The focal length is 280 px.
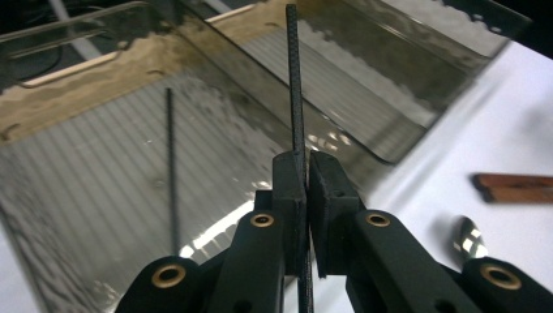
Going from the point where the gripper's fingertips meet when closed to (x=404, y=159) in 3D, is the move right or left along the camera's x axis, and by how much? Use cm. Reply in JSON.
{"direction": "right", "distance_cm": 12.1}

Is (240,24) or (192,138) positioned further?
(240,24)

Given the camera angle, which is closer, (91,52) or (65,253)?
(65,253)

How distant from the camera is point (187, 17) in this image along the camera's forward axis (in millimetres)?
264

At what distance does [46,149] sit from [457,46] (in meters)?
0.40

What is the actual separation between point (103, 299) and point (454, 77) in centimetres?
33.5

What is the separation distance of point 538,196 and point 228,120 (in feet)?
1.00

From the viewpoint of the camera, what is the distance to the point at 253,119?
8.56 inches

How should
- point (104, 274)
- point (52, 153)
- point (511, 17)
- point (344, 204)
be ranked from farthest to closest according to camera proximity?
point (511, 17)
point (52, 153)
point (104, 274)
point (344, 204)

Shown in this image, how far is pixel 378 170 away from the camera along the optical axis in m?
0.19

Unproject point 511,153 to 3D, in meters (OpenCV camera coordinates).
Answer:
(0.266, -0.004, 0.317)

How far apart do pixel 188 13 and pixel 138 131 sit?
4.65 inches

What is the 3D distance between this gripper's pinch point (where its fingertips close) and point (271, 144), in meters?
0.11

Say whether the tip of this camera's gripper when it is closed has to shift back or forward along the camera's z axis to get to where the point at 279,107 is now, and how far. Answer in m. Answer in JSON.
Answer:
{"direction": "forward", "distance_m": 0.121}

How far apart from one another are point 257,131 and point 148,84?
15.2 cm

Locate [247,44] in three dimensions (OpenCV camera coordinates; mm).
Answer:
(-38, -142, 360)

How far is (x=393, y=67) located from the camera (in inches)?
11.92

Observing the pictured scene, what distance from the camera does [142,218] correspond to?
0.22 m

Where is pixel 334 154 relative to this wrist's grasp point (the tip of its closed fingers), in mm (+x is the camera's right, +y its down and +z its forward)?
(34, -9, 101)

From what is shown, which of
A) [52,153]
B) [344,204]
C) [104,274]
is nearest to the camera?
[344,204]

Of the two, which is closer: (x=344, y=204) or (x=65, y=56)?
(x=344, y=204)

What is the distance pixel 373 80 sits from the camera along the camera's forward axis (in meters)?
0.33

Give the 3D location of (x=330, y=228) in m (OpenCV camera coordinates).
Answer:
(0.015, 0.020, 0.077)

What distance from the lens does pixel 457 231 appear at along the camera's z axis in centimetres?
22.7

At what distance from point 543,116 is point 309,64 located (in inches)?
12.13

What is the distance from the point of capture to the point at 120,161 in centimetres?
24.2

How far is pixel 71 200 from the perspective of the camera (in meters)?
0.22
